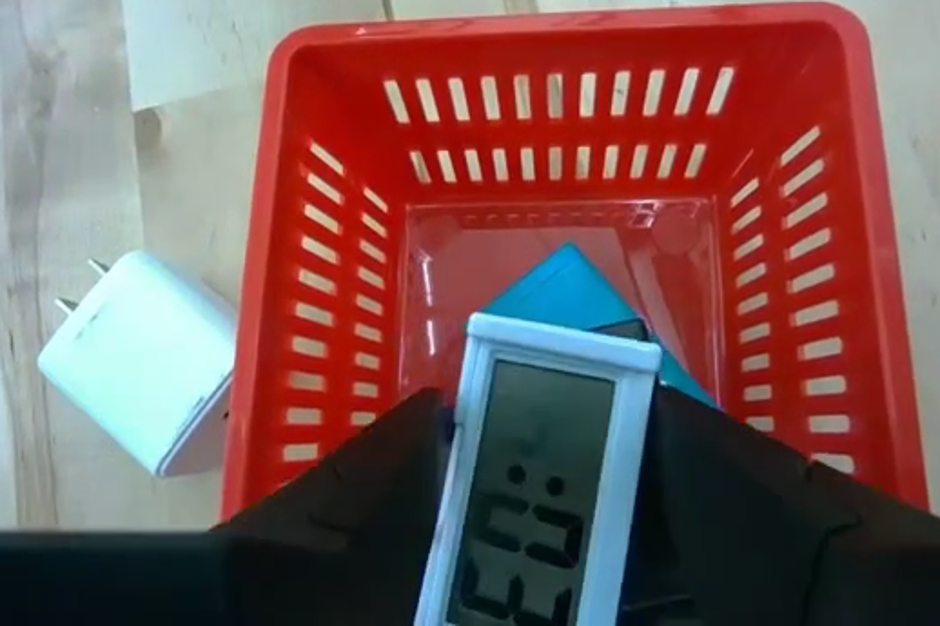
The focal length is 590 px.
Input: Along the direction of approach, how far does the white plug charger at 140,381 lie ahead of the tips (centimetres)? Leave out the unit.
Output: 2
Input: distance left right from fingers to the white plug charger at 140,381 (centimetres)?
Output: left: 9
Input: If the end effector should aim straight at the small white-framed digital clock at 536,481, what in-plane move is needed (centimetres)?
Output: left: 0 and down: 1
